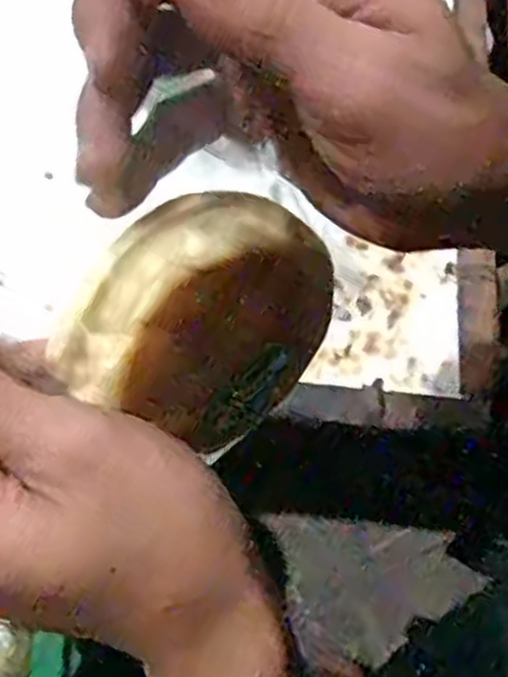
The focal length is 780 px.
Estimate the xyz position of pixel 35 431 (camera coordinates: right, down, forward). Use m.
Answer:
(-0.052, 0.022, 0.183)

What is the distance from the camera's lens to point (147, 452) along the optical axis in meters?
0.20

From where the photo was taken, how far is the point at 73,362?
0.716 ft

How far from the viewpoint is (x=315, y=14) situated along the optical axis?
177 millimetres

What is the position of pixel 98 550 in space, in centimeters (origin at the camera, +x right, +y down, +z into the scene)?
(-3.7, 4.9, 18.4)

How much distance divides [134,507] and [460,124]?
0.393ft

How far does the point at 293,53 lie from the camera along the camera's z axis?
0.17 m

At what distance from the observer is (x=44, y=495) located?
0.597ft

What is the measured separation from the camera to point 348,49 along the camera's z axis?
0.581 ft

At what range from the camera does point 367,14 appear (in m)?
0.18

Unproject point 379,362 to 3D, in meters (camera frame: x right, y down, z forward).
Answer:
(0.072, 0.013, 0.466)

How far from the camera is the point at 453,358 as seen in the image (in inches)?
18.29

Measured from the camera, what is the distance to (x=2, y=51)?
0.51 metres
